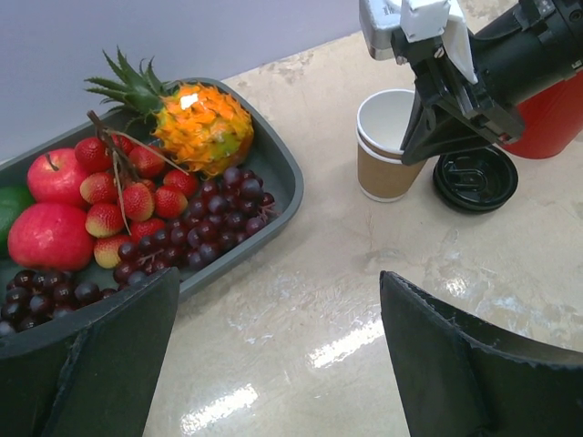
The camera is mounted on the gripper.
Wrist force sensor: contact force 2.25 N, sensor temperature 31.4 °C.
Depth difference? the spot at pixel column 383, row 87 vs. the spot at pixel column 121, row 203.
169 mm
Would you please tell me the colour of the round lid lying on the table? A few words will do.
It is black.
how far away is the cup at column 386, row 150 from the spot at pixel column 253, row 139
188 mm
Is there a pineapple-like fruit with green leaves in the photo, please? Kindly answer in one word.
Yes
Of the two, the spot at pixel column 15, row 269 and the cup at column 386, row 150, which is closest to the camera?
the cup at column 386, row 150
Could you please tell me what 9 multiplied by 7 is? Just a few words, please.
It is 63.
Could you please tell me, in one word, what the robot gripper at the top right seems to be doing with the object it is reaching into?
Grasping
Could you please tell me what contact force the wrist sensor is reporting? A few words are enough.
2.25 N
